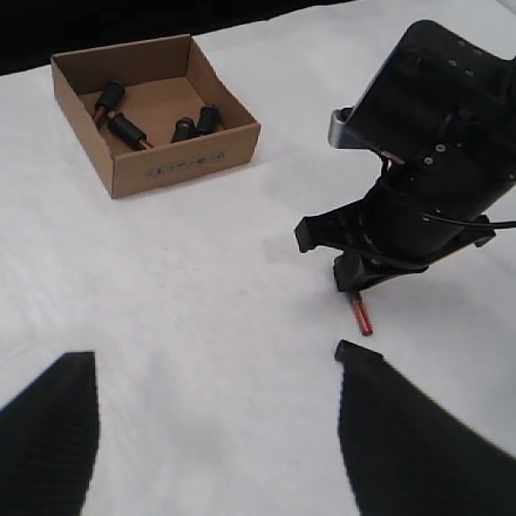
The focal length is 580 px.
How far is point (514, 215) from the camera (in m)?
0.599
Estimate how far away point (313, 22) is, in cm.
75.7
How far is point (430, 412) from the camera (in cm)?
9.1
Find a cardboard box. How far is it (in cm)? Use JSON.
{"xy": [168, 76], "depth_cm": 63.2}
